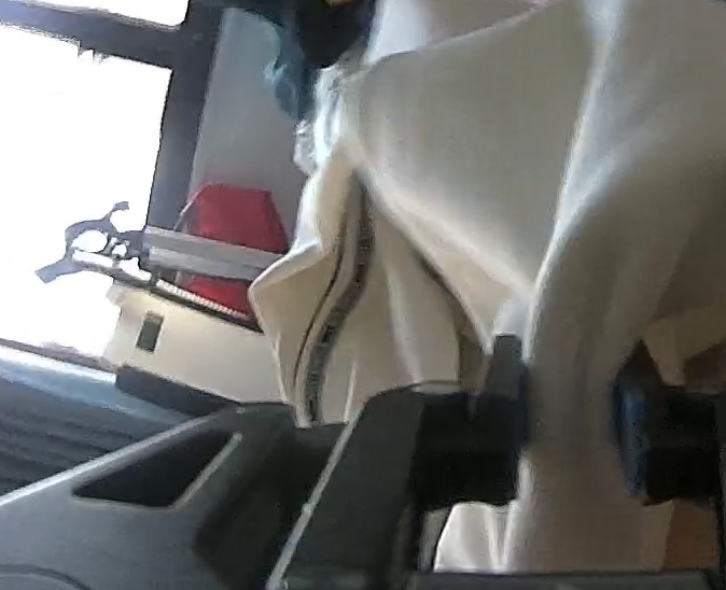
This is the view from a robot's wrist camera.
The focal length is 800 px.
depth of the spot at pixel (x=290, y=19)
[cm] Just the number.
127.5
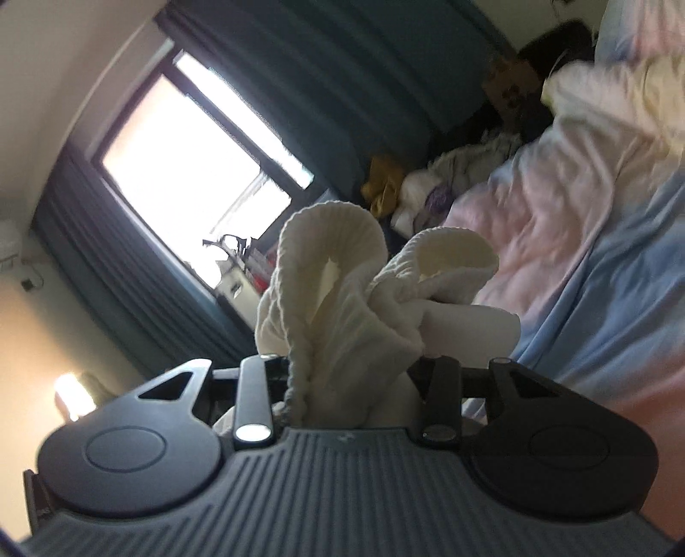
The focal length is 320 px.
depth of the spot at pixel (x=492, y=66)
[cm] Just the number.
122.2
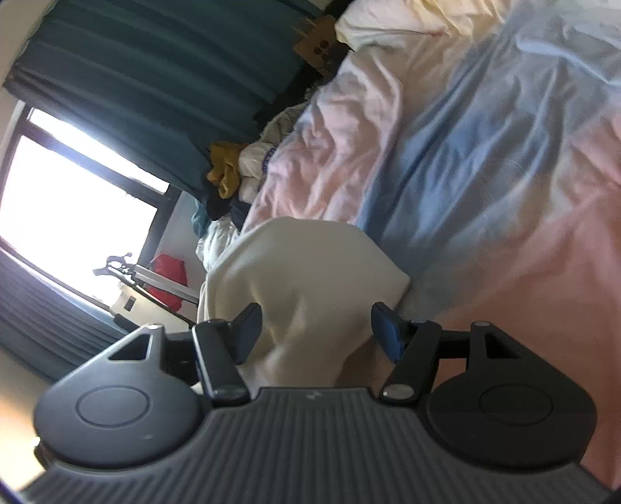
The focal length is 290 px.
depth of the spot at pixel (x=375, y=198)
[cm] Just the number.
29.0
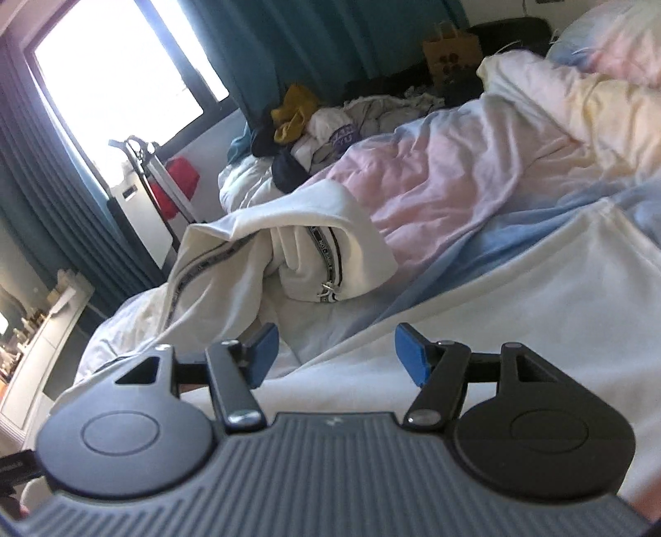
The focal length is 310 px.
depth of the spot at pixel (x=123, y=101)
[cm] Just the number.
131.8
